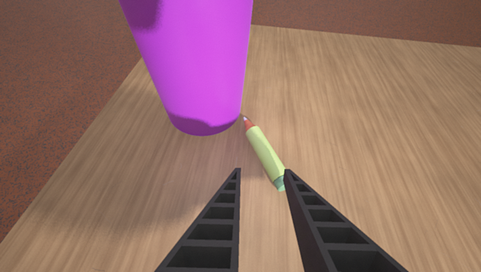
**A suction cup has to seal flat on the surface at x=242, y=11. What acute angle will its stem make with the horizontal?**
~1 deg

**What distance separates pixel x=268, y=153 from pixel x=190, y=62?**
~11.3 cm

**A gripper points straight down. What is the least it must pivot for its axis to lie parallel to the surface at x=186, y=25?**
~1 deg

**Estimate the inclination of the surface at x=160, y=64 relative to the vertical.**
~2 deg

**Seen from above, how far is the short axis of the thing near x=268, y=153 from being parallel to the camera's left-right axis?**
~28 deg

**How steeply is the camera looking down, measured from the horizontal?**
~53 deg

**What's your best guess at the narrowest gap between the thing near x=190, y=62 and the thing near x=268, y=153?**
~0.9 cm

